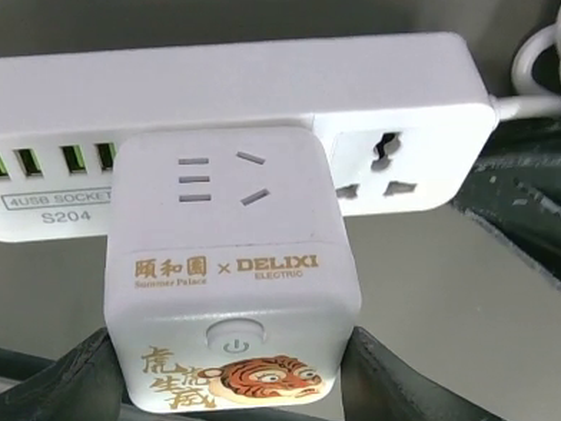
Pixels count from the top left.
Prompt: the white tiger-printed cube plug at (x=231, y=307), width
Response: Approximately 0.057 m

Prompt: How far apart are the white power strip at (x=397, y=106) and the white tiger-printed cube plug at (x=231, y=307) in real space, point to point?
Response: Approximately 0.078 m

